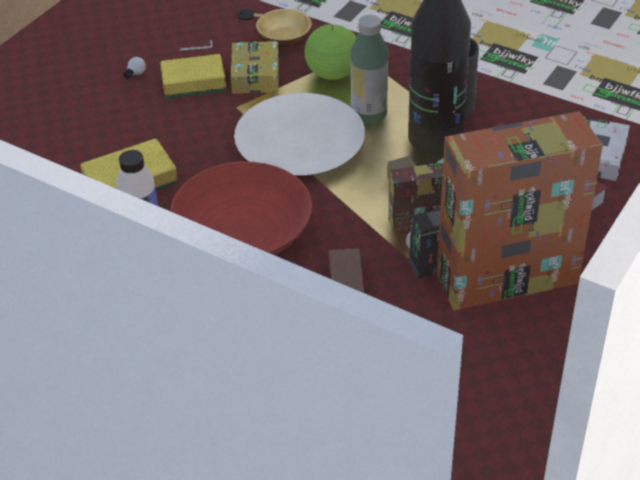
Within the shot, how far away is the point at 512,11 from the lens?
3.499 m

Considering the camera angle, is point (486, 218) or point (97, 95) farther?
point (97, 95)

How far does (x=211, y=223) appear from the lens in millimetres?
1548

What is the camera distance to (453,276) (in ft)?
4.614

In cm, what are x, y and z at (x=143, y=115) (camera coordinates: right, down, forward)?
(-25.1, -17.7, 172.1)

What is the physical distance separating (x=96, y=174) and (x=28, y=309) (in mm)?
598

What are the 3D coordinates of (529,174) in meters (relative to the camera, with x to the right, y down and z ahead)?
(0.227, -0.071, 1.312)

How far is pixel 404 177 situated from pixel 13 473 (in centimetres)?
57.6

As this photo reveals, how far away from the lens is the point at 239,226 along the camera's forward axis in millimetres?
1544

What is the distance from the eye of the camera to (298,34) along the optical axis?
1.849 m

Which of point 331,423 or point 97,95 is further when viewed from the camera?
point 97,95

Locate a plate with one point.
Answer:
[300, 133]

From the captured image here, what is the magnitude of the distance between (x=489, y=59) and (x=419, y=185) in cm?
192.7

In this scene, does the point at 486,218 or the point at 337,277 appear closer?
the point at 486,218

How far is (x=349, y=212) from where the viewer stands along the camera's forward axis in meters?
1.564

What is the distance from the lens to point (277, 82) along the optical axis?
1.739 metres

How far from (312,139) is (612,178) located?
1.334 ft

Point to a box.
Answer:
(254, 67)

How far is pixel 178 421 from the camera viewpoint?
3.237 feet
